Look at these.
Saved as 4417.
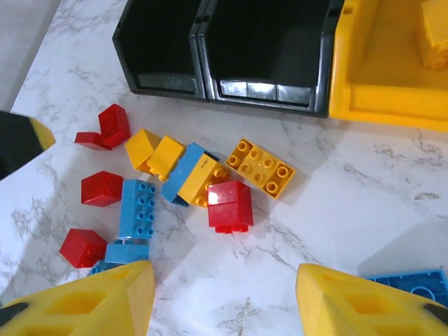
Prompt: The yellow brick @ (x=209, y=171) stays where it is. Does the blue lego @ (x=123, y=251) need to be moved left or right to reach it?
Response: Right.

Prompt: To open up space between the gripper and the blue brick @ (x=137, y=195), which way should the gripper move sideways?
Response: Right.

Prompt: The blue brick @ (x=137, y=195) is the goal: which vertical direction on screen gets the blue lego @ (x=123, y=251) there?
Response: Up.

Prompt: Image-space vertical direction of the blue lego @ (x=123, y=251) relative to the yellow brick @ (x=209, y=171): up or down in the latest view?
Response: Down.

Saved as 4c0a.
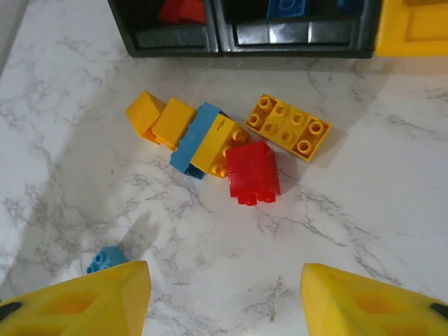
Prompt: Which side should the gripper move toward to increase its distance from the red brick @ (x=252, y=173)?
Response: Left.

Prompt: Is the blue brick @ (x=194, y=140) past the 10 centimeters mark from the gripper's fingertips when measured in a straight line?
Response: Yes.

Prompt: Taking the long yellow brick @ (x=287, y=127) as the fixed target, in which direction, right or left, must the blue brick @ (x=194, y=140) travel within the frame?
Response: Right.

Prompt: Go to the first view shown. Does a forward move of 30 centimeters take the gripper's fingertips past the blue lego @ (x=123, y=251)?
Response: Yes.

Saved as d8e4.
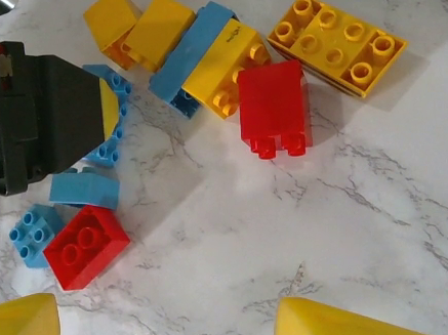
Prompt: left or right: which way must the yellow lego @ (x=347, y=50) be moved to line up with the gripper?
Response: Left.

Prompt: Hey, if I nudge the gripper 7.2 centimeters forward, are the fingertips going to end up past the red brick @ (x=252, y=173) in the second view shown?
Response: No.

